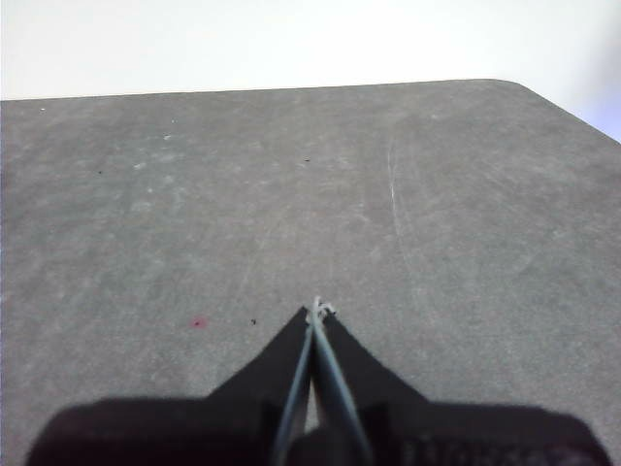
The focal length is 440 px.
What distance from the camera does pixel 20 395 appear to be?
0.24m

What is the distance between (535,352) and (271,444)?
9.78 inches

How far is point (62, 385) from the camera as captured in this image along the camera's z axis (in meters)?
0.25

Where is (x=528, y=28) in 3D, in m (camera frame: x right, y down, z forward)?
(0.338, -0.327, 0.707)

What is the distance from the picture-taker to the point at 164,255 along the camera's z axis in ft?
1.15

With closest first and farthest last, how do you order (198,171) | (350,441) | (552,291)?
(350,441) → (552,291) → (198,171)

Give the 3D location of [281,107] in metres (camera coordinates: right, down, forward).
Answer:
(-0.054, -0.186, 0.654)

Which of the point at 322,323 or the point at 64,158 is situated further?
the point at 64,158

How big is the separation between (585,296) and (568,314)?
0.03 metres

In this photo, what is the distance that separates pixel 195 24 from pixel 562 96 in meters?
0.63

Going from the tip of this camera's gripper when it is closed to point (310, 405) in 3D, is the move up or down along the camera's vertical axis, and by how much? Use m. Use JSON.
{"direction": "down", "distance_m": 0.068}

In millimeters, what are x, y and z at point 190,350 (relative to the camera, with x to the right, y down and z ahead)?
(-79, 74, 271)

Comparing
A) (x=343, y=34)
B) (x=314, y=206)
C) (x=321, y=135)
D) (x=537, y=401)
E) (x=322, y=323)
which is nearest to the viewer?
(x=322, y=323)

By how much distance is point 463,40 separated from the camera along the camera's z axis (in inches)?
27.85

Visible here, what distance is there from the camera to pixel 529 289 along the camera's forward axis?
0.31 metres

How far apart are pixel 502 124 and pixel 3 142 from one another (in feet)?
2.09

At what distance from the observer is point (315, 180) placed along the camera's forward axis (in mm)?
458

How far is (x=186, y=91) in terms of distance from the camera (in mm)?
708

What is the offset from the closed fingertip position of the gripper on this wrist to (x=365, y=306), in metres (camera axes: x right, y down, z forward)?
(0.033, 0.026, 0.168)

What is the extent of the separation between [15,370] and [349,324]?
0.668ft

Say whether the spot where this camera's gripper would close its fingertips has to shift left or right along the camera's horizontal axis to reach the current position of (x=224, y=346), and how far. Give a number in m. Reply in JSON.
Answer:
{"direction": "left", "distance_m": 0.058}

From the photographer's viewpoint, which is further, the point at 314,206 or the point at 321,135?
the point at 321,135

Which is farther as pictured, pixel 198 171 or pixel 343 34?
pixel 343 34

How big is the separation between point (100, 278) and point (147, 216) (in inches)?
3.35

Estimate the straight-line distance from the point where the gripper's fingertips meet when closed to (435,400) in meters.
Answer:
0.14

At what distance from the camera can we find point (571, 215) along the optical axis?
0.40 metres

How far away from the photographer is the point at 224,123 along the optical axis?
59.9 cm
